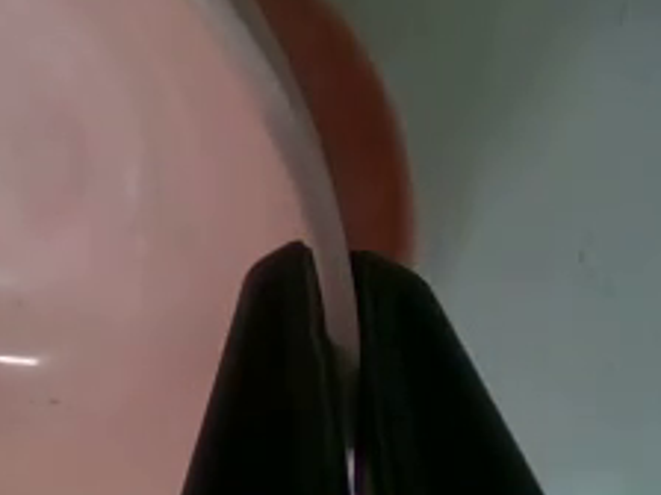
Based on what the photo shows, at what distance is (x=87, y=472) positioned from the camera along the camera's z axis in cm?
16.6

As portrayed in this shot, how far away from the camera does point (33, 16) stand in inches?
5.87

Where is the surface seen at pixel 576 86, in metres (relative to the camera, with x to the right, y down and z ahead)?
(0.057, -0.037, 0.234)

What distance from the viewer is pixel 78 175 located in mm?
162

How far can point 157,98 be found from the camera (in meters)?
0.15

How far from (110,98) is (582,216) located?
11.9 centimetres

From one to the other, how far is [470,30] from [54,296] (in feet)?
0.39

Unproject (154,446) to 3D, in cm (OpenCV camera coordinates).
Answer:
(-3.0, 3.4, 16.0)

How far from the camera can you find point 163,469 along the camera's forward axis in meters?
0.16

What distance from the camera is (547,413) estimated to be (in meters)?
0.21

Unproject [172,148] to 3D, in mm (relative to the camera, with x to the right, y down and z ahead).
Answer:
(-25, -15, 149)

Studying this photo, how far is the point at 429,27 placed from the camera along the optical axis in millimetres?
234

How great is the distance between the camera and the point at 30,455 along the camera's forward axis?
172 millimetres

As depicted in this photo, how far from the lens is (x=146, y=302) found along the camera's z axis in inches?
6.42
